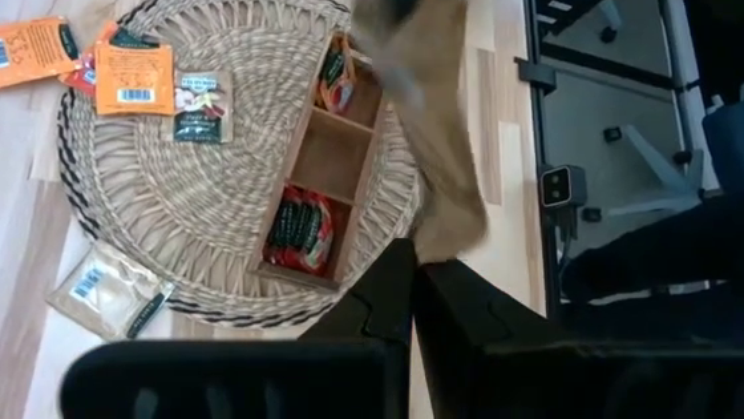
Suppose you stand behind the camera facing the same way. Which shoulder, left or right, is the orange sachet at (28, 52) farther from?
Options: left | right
right
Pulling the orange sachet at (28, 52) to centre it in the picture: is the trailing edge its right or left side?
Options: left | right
left
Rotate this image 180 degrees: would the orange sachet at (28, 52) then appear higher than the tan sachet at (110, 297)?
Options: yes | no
no
